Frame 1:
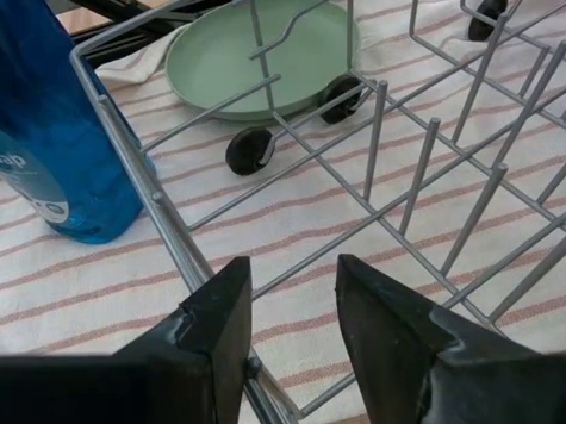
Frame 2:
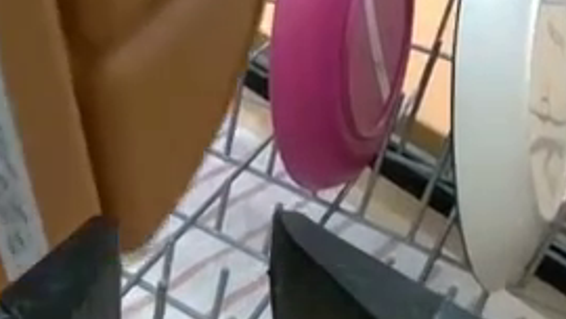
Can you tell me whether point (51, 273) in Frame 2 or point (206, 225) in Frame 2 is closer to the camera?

Point (51, 273) in Frame 2.

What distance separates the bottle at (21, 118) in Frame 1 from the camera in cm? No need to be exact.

22cm.

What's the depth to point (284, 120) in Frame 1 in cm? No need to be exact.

34cm.

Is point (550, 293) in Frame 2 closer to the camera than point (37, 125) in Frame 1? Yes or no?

No.

